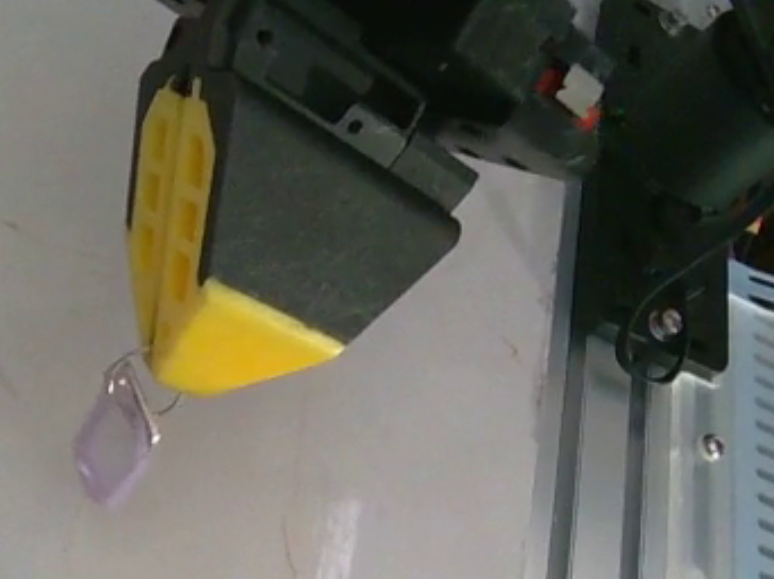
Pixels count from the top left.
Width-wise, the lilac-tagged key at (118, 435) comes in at 2 cm.
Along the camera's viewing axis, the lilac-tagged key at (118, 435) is 26 cm out.
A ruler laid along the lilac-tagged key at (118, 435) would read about 4 cm.
